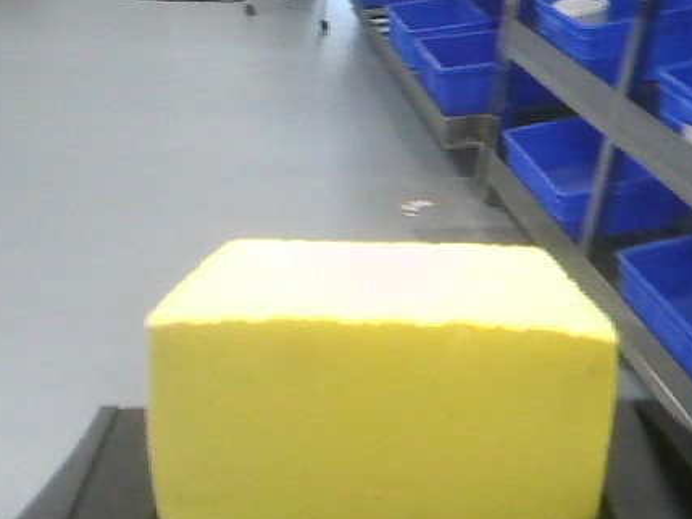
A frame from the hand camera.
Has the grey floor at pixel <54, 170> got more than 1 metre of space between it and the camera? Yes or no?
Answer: Yes.
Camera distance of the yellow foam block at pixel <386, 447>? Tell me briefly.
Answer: I'd say 0.08 metres.
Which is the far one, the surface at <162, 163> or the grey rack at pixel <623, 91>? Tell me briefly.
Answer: The surface at <162, 163> is further away.
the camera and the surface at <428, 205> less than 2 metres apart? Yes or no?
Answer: No.
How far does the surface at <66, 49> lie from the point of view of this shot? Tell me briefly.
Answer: The depth is 3.41 metres.
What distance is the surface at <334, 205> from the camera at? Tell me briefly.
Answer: 2.33 metres, roughly.
